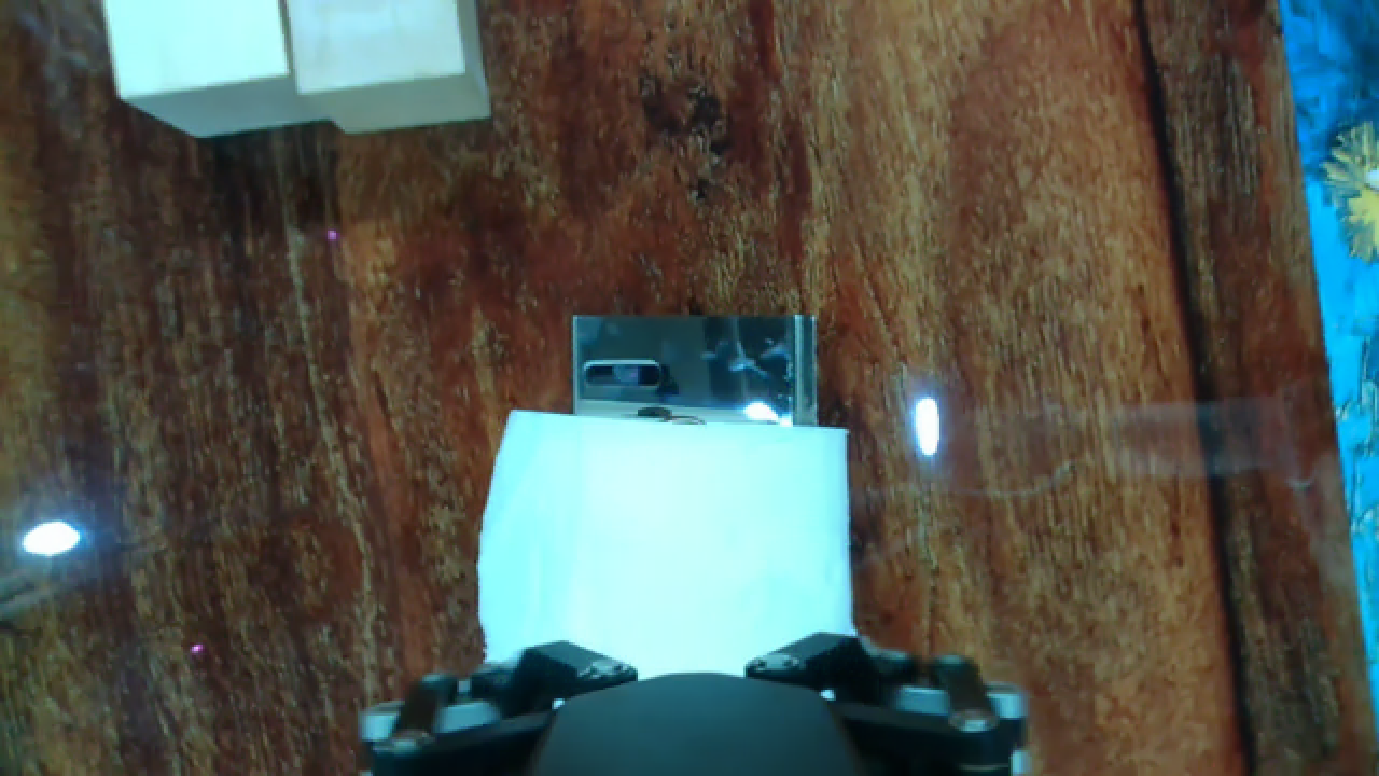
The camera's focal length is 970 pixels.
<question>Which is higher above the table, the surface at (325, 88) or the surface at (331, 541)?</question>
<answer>the surface at (325, 88)</answer>
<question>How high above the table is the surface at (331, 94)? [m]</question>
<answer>0.057 meters</answer>
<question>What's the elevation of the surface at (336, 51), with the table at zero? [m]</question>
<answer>0.061 meters</answer>
